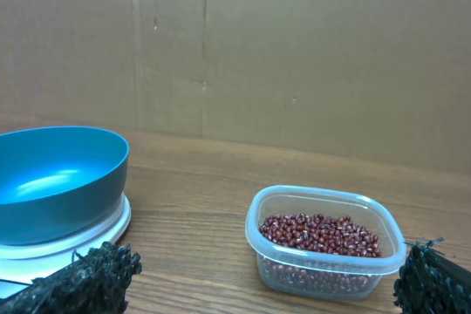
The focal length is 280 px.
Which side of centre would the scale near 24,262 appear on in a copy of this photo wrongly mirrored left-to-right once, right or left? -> right
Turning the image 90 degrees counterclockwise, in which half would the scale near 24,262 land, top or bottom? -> bottom
